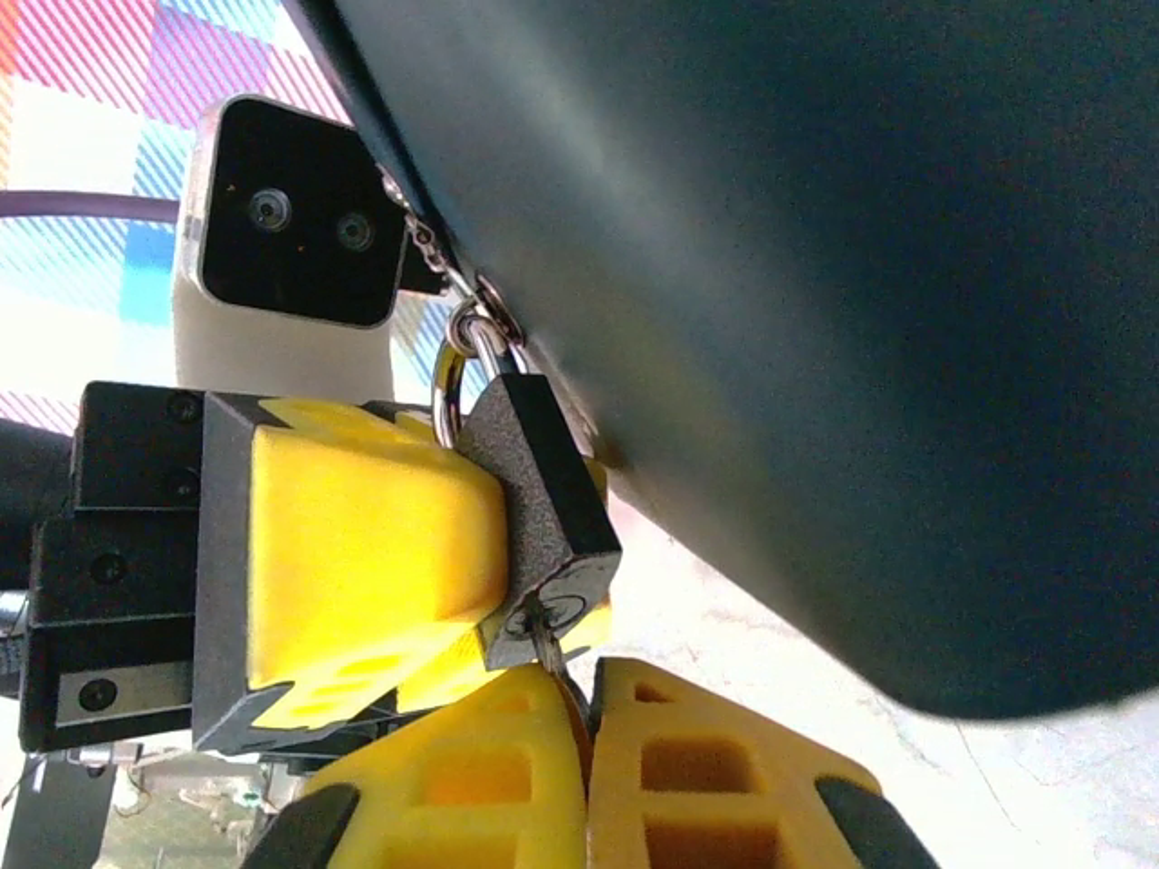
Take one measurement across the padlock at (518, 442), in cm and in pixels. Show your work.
True size ≈ 4.5 cm
Edges: (495, 329), (559, 635)
Apparent size = sqrt((559 - 495)^2 + (635 - 329)^2) = 313 px
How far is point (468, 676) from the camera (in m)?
0.116
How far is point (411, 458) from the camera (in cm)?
9.5
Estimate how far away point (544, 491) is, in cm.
8.7
